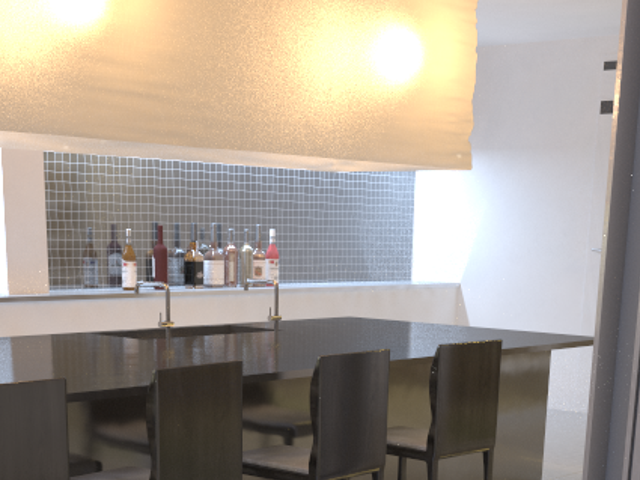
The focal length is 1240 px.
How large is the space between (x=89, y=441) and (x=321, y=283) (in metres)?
2.43

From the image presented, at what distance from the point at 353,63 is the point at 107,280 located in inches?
50.5

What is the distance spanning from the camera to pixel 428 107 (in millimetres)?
3020

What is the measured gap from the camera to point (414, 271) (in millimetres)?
4899

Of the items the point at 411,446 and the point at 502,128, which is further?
the point at 502,128

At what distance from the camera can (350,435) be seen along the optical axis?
2.08 m

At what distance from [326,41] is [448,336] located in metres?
0.70

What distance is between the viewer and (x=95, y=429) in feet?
6.74

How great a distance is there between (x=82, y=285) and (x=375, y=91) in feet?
4.08

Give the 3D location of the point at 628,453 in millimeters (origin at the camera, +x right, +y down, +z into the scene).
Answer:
(544, 368, 2169)

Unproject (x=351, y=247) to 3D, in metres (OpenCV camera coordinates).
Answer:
(0.11, 0.04, 4.62)

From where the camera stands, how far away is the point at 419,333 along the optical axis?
3.04m

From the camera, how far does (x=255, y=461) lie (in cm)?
212

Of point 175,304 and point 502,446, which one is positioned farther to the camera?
point 175,304

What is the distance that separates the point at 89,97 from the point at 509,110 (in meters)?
2.58

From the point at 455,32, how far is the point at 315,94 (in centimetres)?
51

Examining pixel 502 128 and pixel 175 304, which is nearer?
pixel 175 304

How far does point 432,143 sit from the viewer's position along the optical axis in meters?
3.04

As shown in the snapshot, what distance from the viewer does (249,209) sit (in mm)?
4227

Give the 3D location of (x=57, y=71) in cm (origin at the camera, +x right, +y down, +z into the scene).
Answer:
(-44, -26, 225)

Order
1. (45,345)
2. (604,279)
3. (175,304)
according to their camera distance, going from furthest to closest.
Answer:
1. (175,304)
2. (45,345)
3. (604,279)

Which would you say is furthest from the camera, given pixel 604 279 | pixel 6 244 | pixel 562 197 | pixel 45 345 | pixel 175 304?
pixel 562 197

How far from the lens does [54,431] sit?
1.63 m
